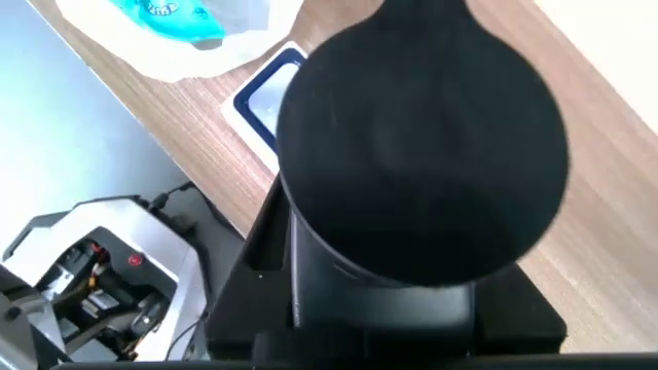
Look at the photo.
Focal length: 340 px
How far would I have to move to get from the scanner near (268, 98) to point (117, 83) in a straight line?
Around 0.207 meters, point to point.
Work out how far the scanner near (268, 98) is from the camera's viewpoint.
It's 0.355 meters away.
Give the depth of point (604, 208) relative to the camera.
Looks like 0.430 meters.
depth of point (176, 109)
It's 0.415 meters away.
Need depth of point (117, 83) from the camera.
Its depth is about 0.411 meters.
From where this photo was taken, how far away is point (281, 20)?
Roughly 0.379 meters from the viewpoint.
